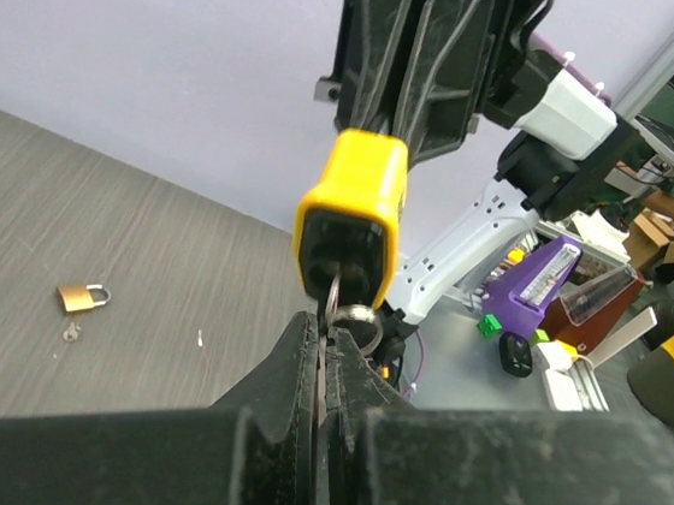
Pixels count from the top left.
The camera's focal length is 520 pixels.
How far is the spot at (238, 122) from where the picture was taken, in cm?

83cm

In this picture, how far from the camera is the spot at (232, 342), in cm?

68cm

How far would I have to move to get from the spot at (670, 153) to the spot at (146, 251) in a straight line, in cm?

86cm

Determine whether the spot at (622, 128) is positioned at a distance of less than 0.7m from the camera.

yes

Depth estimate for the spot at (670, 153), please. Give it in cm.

88cm

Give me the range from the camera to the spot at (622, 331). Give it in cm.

96cm

